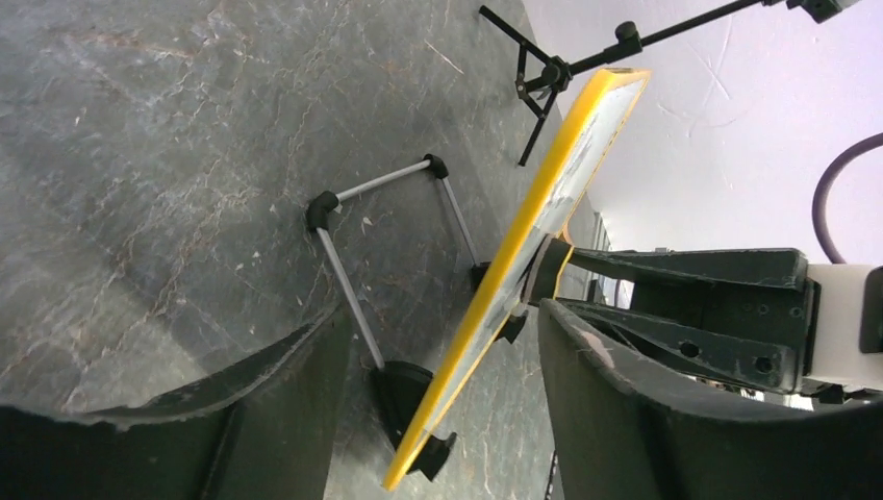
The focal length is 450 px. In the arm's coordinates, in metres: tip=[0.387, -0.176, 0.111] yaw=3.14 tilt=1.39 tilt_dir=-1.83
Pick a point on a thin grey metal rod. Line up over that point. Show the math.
Thin grey metal rod: pixel (323, 233)
Spot straight below the gripper: (264, 341)
Gap right in the image: about 0.022 m
Gap up in the image: about 0.059 m
Image right, in the arm's axes = (cos(yaw), sin(yaw)) = (cos(3.14), sin(3.14)) = (-1.000, 0.002)
Image up, in the arm's axes = (-sin(yaw), cos(yaw)) = (-0.002, -1.000)
Move = gap right * image right + gap up * image up = 0.022 * (-1.000, 0.002) + 0.059 * (-0.002, -1.000) = (-0.022, -0.059) m
Target = tip + move = (0.387, -0.176) + (-0.022, -0.059) = (0.365, -0.235) m
Length of the move = sqrt((-0.022)^2 + (-0.059)^2) = 0.063 m
Lined up already (within 0.02 m)? 0.063 >= 0.02, so no
